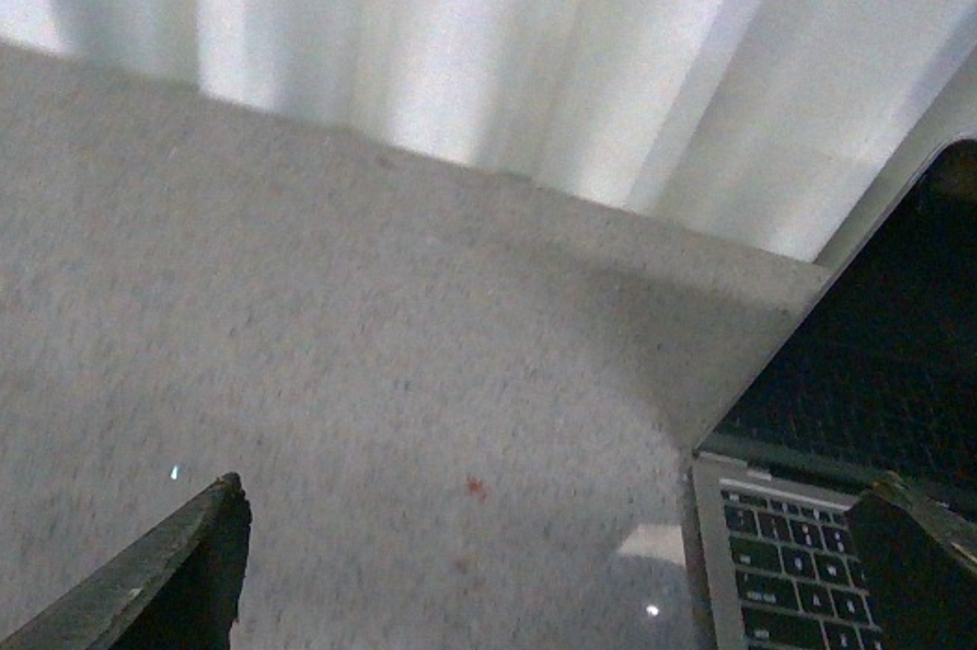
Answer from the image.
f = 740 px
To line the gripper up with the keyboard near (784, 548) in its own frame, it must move 20.4 cm down.
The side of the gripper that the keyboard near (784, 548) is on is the right.
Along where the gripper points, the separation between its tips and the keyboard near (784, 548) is 19.3 cm.
